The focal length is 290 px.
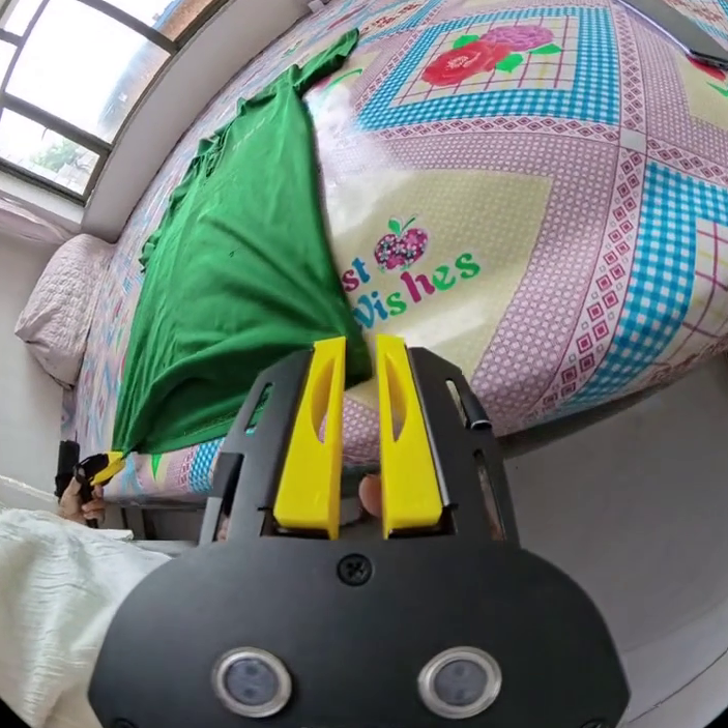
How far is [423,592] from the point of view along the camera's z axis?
44 millimetres

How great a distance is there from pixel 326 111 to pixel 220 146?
1.529ft

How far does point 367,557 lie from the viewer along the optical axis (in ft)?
0.162

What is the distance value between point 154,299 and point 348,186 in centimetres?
54.2

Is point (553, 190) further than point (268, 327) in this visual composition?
No

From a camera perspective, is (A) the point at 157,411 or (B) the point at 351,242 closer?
(B) the point at 351,242

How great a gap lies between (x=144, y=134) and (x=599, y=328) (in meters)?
2.723

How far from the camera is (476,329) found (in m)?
0.182

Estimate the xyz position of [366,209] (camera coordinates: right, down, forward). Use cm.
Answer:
(0.2, -14.0, 24.5)

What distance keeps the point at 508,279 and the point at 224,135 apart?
85.0cm

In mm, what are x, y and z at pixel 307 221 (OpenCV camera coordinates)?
(-58, -145, 274)

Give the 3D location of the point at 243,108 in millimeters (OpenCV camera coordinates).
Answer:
(-319, -667, 553)

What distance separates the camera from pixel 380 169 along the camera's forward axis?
0.803 ft

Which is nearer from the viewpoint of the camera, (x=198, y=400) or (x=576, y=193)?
(x=576, y=193)

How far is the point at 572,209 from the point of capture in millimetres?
156

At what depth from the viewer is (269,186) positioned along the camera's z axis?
344 mm

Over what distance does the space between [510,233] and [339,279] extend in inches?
5.73

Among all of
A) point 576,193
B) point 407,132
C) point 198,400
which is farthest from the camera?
point 198,400

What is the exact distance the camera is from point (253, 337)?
29.4 cm

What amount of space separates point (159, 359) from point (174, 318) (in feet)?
0.276

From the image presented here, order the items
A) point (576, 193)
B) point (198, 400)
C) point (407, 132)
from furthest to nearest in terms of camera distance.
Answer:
point (198, 400) → point (407, 132) → point (576, 193)

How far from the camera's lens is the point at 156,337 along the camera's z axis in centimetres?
49.0

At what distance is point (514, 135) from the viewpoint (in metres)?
0.175
